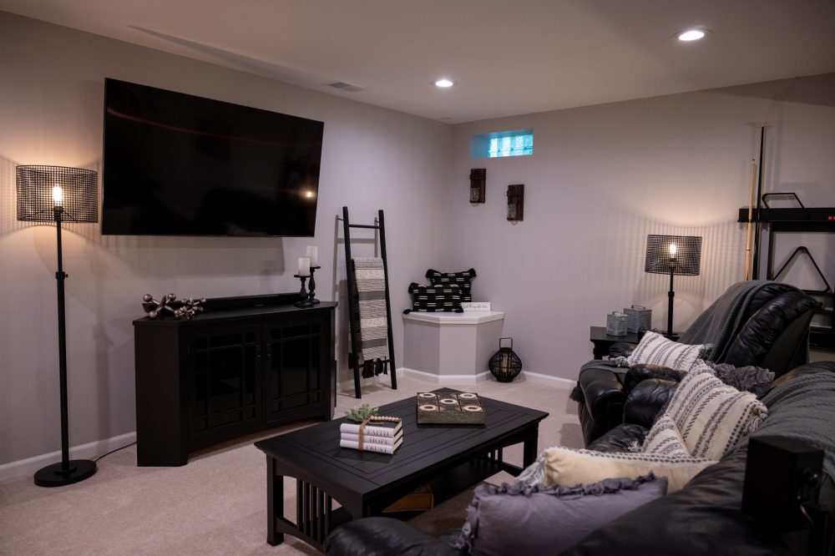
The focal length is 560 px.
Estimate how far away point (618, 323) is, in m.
4.328
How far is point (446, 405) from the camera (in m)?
2.732
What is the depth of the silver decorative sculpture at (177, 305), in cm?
338.5
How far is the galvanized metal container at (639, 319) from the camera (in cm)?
443.4
